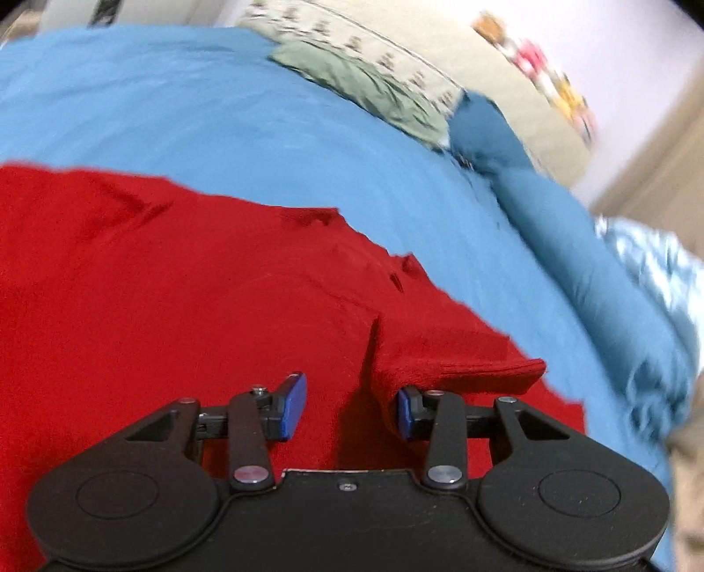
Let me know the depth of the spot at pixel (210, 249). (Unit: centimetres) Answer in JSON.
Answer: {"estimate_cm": 17.5}
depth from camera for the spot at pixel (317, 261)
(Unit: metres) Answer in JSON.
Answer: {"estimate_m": 0.224}
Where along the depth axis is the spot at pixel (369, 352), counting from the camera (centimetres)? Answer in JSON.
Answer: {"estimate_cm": 19.1}
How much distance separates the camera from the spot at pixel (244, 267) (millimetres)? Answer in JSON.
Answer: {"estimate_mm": 181}
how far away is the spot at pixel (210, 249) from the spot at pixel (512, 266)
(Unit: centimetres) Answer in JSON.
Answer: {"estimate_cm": 55.7}
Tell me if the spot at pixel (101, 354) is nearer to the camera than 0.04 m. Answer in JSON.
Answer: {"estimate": false}
